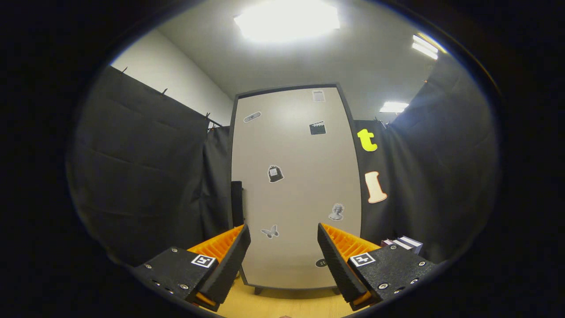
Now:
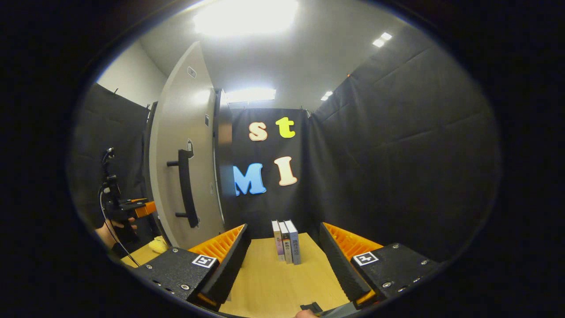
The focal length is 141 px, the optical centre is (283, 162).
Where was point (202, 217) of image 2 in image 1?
hidden
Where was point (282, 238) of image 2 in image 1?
hidden
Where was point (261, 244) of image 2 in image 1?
hidden
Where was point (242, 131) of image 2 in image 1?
hidden
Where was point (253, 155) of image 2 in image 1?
hidden
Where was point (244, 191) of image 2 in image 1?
hidden
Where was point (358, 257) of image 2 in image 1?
on the gripper
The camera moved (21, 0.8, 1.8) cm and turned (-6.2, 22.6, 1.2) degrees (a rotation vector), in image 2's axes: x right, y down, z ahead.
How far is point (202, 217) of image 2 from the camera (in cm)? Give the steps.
In image 1: hidden, so can't triangulate
Depth by eye ≈ 28.6 cm
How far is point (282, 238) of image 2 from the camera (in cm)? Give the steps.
In image 1: hidden, so can't triangulate
Depth by eye ≈ 53.2 cm
